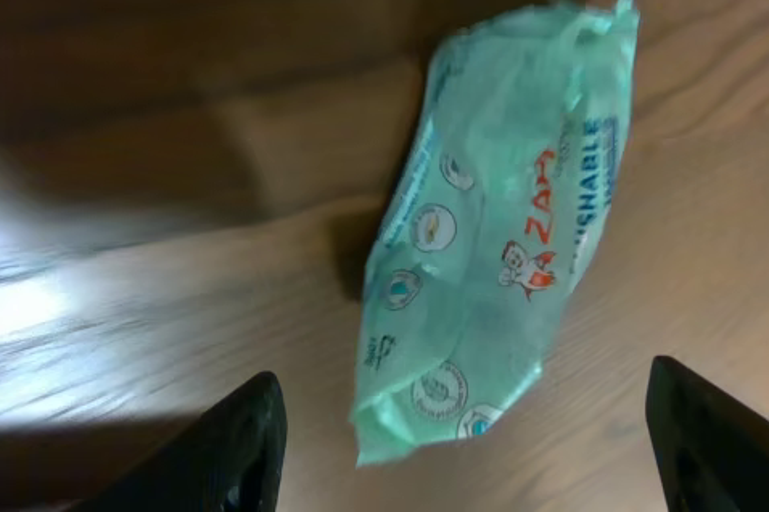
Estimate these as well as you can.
Shift needed to aim at the teal packet located at (491,231), excluding any forward motion? 1.0 centimeters to the right and 1.5 centimeters up
How much does the wrist need to advance for the fingertips to be even with the teal packet located at (491,231)? 4.5 centimeters
